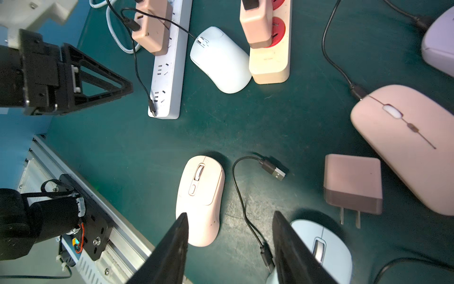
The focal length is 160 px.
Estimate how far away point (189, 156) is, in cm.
24.7
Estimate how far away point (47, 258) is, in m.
0.344
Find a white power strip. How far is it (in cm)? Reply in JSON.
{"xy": [169, 63], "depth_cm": 25.7}
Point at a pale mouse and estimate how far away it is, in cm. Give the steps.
Position in the image: (201, 188)
Endpoints: (177, 198), (220, 203)
Apparent span = √((220 − 177)² + (203 − 198)²) = 43 px
True span ≈ 5.6 cm
Distance = focal length × true span ÷ apparent span = 160 × 5.6 ÷ 43 = 20.8 cm
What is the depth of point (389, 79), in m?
0.169
